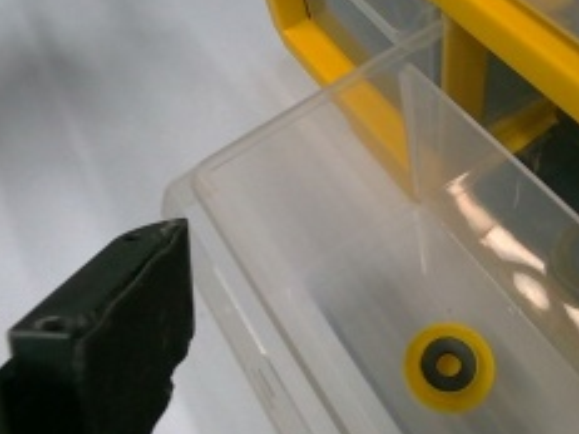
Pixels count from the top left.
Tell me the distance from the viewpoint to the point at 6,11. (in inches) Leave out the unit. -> 15.3
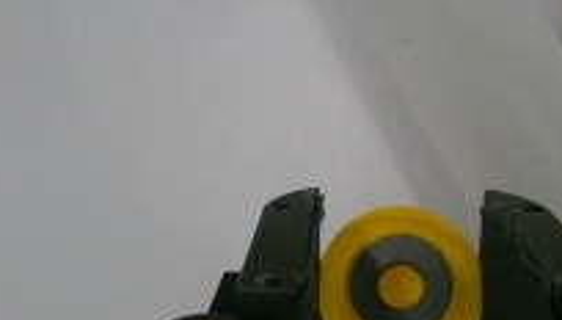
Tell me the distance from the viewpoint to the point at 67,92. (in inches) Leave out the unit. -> 8.0
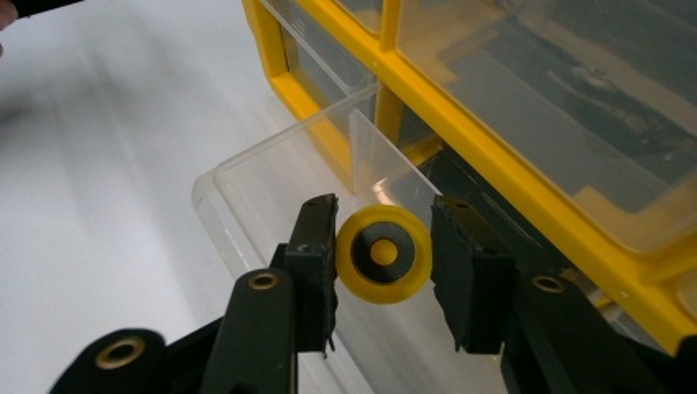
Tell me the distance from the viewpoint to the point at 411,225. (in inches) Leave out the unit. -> 3.5
